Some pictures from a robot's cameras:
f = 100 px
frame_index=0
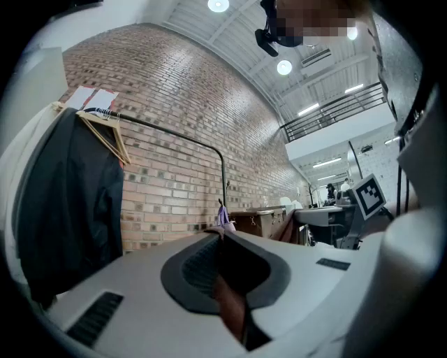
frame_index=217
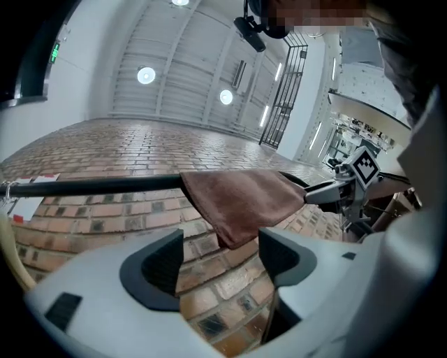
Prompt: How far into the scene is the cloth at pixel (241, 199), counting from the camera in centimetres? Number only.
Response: 15.9

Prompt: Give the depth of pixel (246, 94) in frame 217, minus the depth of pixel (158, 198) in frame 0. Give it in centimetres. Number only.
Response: 377.0

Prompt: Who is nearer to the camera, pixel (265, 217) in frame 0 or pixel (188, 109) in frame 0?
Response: pixel (265, 217) in frame 0

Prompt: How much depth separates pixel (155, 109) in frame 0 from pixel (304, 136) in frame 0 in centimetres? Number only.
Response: 213.0

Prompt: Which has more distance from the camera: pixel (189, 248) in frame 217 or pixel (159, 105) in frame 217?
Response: pixel (159, 105) in frame 217

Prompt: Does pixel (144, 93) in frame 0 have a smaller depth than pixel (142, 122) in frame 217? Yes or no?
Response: yes

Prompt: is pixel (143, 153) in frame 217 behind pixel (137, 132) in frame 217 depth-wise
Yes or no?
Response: no

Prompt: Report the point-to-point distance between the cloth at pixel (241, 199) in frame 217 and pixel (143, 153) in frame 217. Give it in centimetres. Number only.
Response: 77.7

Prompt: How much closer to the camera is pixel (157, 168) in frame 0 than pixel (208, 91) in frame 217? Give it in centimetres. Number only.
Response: 294.3

